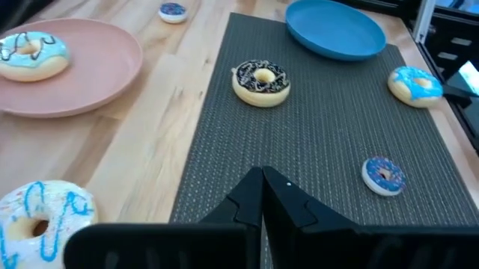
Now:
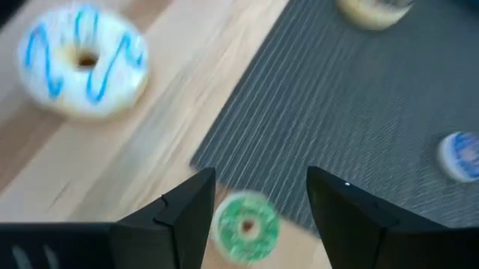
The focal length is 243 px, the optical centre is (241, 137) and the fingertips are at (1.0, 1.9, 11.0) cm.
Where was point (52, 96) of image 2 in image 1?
out of view
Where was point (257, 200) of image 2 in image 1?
out of view
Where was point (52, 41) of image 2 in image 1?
[5, 222]
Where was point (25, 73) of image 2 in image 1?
out of view
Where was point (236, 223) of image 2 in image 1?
out of view
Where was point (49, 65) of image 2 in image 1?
[4, 244]
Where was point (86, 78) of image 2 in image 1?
[39, 242]
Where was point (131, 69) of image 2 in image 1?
[79, 218]
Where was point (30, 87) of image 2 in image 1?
out of view
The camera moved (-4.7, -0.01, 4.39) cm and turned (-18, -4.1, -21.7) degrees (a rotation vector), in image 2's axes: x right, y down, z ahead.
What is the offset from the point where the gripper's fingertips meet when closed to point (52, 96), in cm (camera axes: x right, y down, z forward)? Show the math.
In image 1: out of view, so can't triangulate
Depth by eye ≈ 15.6 cm
Right of the camera ≈ -12.3 cm
Down from the camera ≈ -2.7 cm
Offset = (right, down, depth) - fingertips = (-12.3, -2.7, 15.6) - (1.0, 1.9, 11.0) = (-13.3, -4.6, 4.6) cm
Between the fingers? no
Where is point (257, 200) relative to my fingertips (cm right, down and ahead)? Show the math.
In image 1: out of view, so can't triangulate
Depth by eye ≈ 18.3 cm
Right of the camera = (x - centre x) × depth / focal length = (257 - 241) × 18.3 / 243 = 1.2 cm
Down from the camera = (y - centre y) × depth / focal length = (200 - 137) × 18.3 / 243 = 4.7 cm
Offset = (right, down, depth) - fingertips = (1.2, 4.7, 18.3) - (1.0, 1.9, 11.0) = (0.2, 2.8, 7.3) cm
Between the fingers? no
